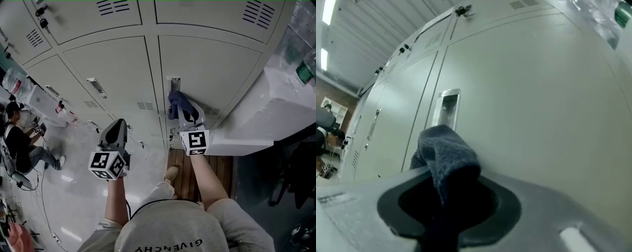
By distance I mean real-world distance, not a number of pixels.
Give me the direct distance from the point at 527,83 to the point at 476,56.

about 100 millimeters

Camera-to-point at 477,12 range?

about 227 millimeters

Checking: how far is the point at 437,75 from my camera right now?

about 186 millimeters

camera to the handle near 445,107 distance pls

about 151 millimeters

